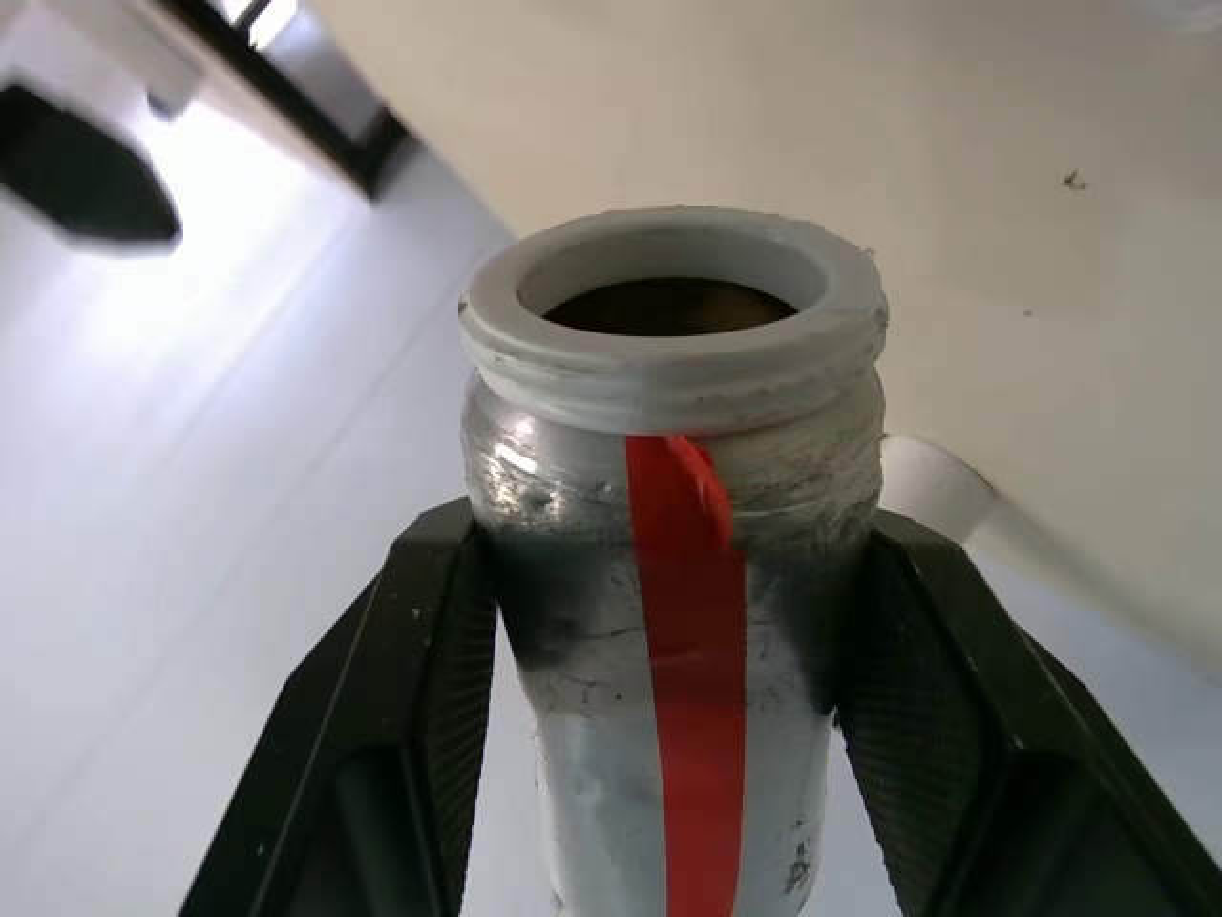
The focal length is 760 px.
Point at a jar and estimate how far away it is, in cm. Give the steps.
Location: (676, 648)
Endpoints: (495, 562), (854, 562)
Span in pixels = 854 - 495 = 359 px
Physical span ~ 3.7 cm
Distance = focal length * physical span / span in pixels = 760 * 3.7 / 359 = 7.8 cm
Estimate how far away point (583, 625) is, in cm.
7.6
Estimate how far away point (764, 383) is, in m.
0.061
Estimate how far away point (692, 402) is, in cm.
6.1
